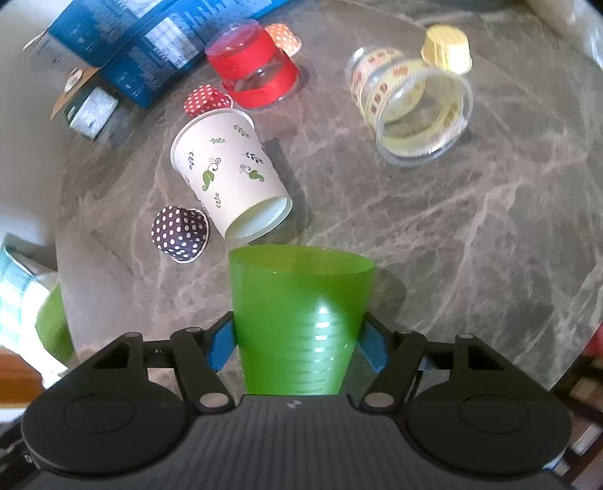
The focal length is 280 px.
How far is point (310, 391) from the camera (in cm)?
10.9
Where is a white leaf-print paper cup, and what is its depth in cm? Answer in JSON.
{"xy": [230, 173], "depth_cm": 16.4}
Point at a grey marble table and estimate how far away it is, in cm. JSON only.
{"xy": [471, 234], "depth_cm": 16.0}
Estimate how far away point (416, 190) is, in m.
0.179
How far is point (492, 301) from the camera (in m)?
0.146
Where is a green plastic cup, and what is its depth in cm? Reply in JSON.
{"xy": [302, 313], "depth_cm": 9.7}
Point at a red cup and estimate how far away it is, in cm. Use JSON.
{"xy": [253, 64], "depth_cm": 19.7}
